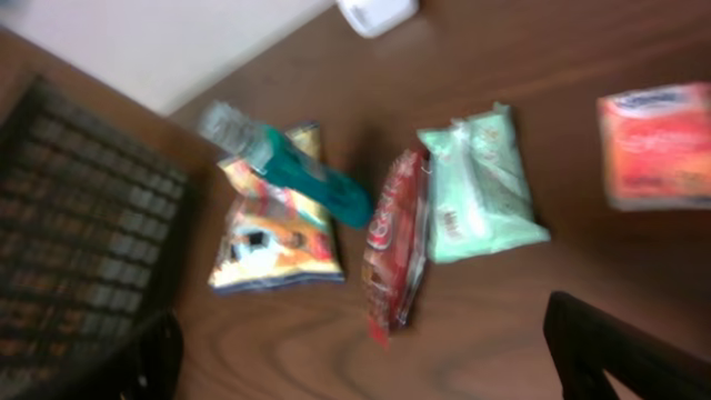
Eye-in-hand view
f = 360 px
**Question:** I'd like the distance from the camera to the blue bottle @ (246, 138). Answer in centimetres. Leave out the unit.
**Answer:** 27.4

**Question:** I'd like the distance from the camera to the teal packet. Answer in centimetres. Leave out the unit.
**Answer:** 25.5

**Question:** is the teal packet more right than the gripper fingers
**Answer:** yes

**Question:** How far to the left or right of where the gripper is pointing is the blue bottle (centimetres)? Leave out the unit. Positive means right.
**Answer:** -8.2

